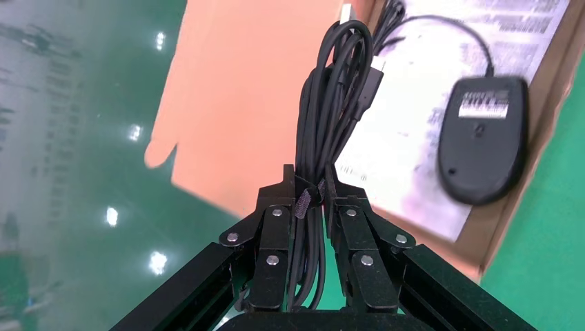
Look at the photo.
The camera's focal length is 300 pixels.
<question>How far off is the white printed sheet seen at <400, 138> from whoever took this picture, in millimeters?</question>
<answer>282</answer>
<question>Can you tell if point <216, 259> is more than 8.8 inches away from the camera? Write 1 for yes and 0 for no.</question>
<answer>0</answer>
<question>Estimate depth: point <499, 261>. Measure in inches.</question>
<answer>9.6</answer>
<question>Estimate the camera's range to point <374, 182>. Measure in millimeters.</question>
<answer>293</answer>
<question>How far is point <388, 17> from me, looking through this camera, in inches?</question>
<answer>11.3</answer>
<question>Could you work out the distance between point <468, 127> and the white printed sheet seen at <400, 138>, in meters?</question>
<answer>0.060</answer>
